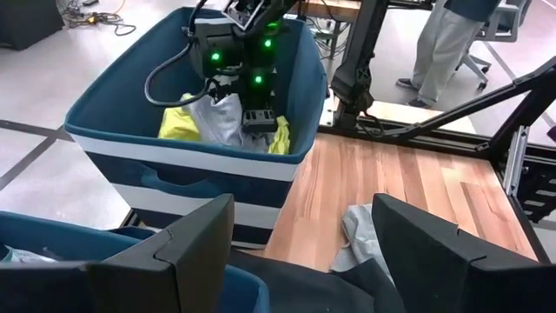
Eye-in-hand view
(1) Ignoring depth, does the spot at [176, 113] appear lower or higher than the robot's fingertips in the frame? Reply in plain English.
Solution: In the frame, the spot at [176, 113] appears higher than the robot's fingertips.
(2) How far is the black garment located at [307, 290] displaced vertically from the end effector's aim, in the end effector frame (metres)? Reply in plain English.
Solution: That's 0.248 m down, gripper frame.
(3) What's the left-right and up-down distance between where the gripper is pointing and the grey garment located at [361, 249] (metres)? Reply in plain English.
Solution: Move 0.132 m right and 0.261 m down to align with the grey garment located at [361, 249].
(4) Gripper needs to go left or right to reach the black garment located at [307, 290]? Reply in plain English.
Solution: Easy: right.
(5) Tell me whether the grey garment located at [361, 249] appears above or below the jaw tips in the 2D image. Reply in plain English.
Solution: In the 2D image, the grey garment located at [361, 249] is below the jaw tips.
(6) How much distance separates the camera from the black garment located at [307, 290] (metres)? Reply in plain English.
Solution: It's roughly 0.387 m from the lens.
